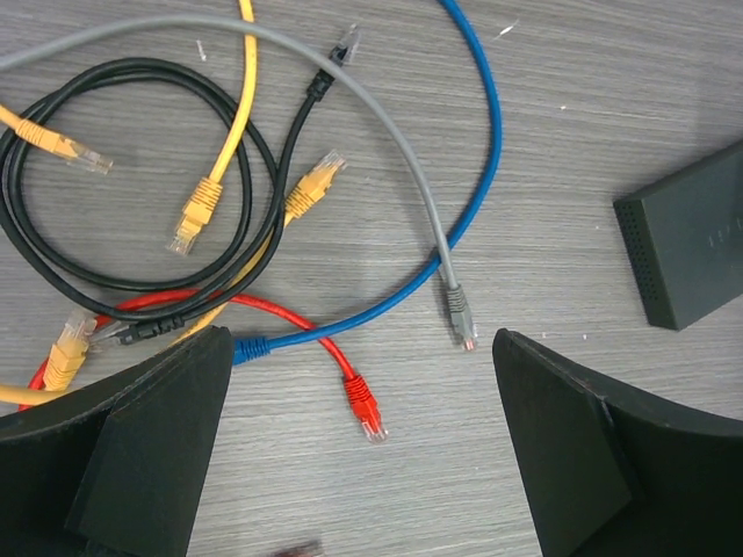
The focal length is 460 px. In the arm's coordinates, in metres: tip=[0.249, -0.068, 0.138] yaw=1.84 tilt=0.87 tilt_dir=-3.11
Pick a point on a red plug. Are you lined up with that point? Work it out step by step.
Red plug: pixel (362, 400)
Spot straight below the gripper: (307, 303)
Offset right in the picture ≈ 0.031 m
Offset up in the picture ≈ -0.058 m
Picture right, in the arm's axes = (cos(yaw), sin(yaw)) = (cos(1.84), sin(1.84)) = (-0.266, 0.964)
Picture up, in the arm's axes = (-sin(yaw), cos(yaw)) = (-0.964, -0.266)
Move = offset right · picture right + offset up · picture up = 0.031 · (-0.266, 0.964) + (-0.058) · (-0.964, -0.266) = (0.048, 0.045) m
Goal = tip + move = (0.249, -0.068) + (0.048, 0.045) = (0.297, -0.023) m
Distance to move = √(0.048² + 0.045²) = 0.066 m
Lined up (within 0.02 m)? 0.066 ≥ 0.02, so no
